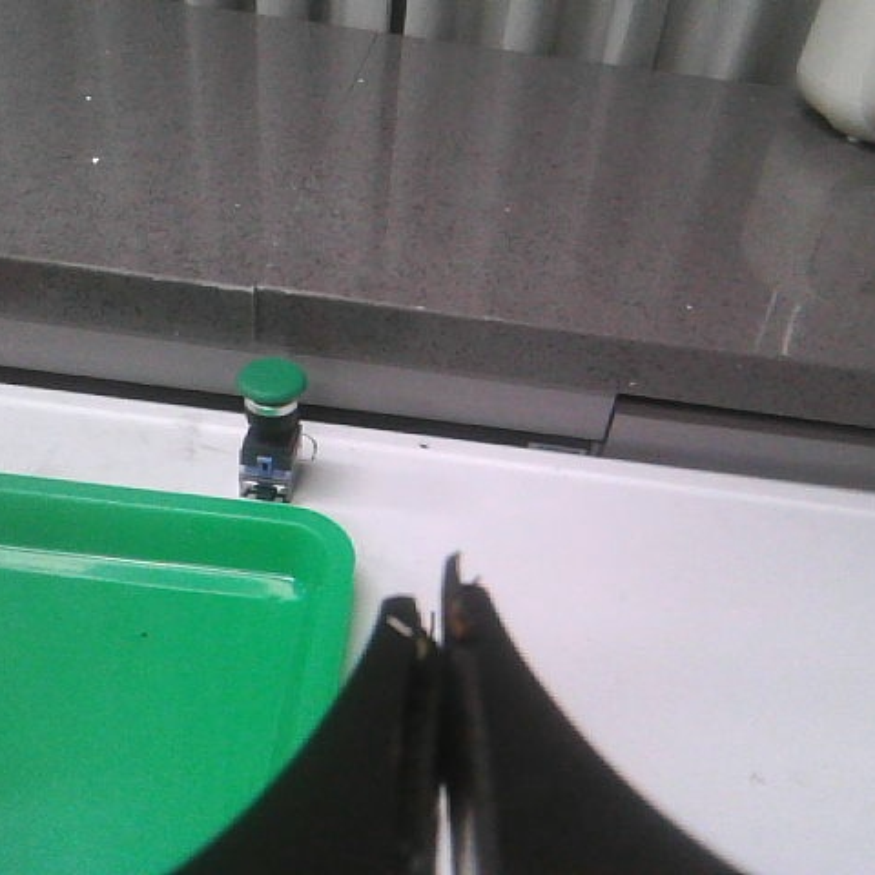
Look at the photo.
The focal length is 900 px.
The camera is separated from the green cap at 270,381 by 483mm.
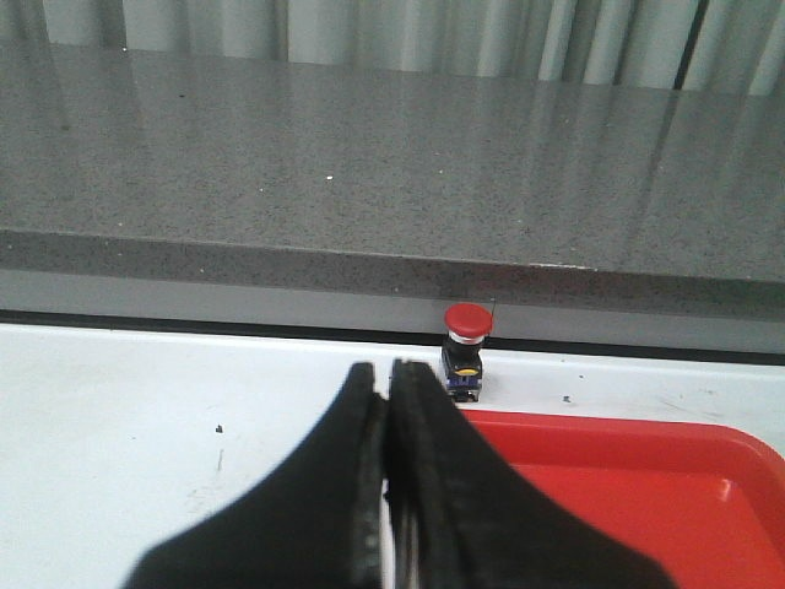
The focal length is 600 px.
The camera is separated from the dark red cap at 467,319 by 472mm.
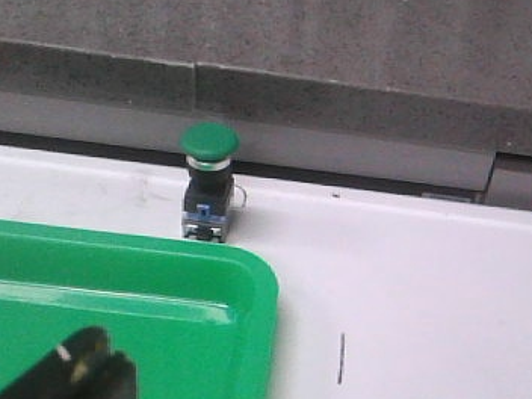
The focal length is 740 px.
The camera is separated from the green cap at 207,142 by 481mm.
